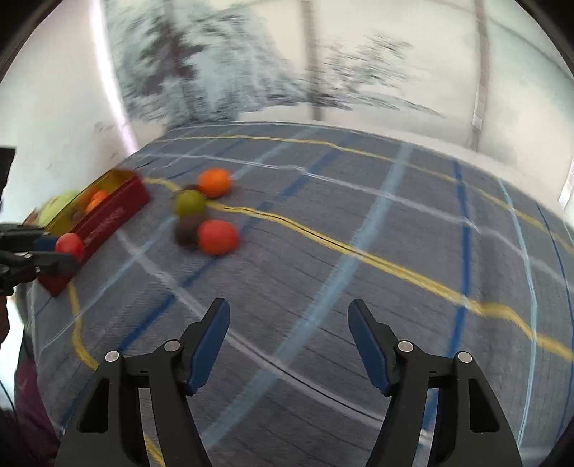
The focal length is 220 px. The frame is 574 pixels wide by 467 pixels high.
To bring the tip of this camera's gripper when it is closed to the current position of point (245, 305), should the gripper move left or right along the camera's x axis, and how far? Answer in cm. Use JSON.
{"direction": "left", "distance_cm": 3.3}

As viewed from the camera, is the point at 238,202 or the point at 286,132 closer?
the point at 238,202

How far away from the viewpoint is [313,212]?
22.9 cm

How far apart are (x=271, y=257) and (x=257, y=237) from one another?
0.03 m

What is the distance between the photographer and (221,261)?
0.19m

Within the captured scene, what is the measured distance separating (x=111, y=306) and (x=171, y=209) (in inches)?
6.08

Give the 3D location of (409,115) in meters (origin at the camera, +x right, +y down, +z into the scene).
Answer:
(0.343, -0.358, 0.475)

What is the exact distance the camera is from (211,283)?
0.581 ft

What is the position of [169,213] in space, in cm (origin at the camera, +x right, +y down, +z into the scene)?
(-15.8, -4.0, 26.3)

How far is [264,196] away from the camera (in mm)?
260

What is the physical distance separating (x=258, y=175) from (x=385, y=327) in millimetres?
268

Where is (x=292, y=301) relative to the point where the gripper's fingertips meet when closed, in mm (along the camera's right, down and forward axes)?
(2, 6, 29)

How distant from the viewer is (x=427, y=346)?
0.388ft

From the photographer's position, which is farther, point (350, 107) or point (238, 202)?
point (350, 107)

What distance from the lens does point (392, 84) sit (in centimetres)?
43.9

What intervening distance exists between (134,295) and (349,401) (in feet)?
0.67

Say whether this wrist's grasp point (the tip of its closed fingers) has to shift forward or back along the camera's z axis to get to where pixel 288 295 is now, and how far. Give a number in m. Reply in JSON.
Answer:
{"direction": "forward", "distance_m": 0.034}

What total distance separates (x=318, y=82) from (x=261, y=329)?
67.4 cm

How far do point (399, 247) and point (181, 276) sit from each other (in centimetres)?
20.1

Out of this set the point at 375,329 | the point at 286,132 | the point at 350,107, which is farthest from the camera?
the point at 350,107

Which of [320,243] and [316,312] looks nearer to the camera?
[316,312]

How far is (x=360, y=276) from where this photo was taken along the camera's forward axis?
6.57 inches

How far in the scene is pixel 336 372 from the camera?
11.9 cm

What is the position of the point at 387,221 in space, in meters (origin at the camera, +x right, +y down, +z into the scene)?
(0.102, -0.023, 0.209)

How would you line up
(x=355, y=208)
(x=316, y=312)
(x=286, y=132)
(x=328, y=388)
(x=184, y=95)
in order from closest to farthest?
(x=328, y=388)
(x=316, y=312)
(x=355, y=208)
(x=286, y=132)
(x=184, y=95)

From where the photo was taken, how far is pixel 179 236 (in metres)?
0.20

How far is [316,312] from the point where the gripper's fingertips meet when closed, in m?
0.03
